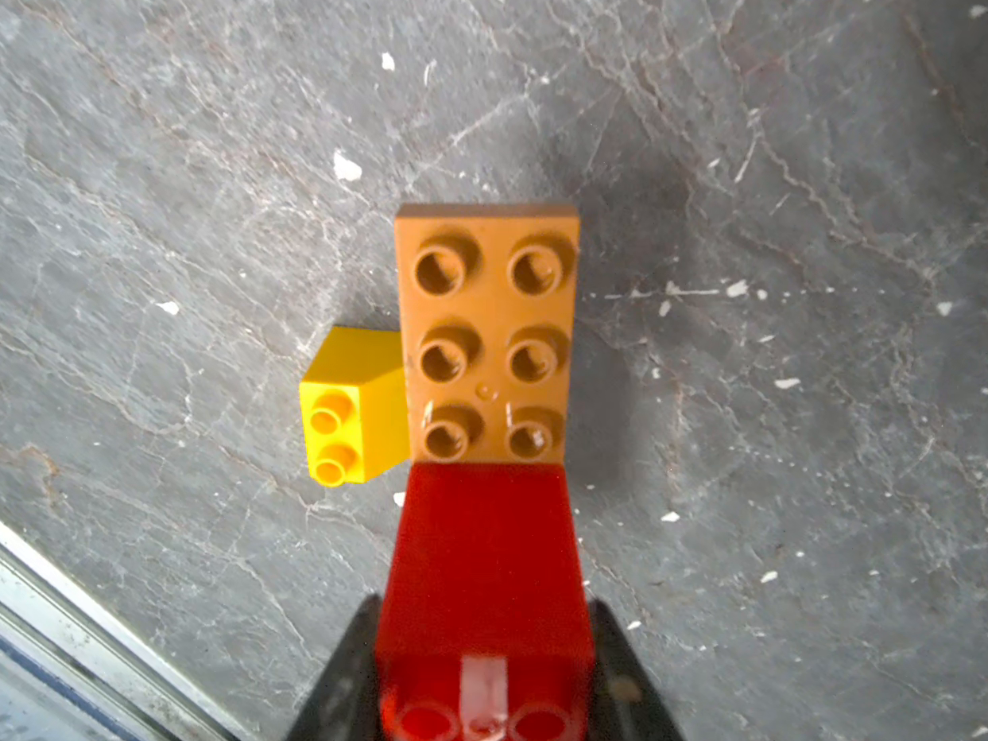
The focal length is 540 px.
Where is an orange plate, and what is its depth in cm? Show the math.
Pixel: (486, 329)
Edges: (401, 332), (572, 335)
Apparent size = √((572 − 401)² + (335 − 332)²) = 171 px
Real size ≈ 3.1 cm
Distance from the camera = focal length × real size ÷ apparent size = 540 × 3.1 ÷ 171 = 9.8 cm
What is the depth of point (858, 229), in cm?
14.1
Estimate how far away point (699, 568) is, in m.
0.202
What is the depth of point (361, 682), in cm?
7.3
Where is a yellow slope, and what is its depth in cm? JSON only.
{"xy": [353, 411], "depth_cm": 14.0}
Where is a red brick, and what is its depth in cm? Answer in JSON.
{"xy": [484, 552], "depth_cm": 9.0}
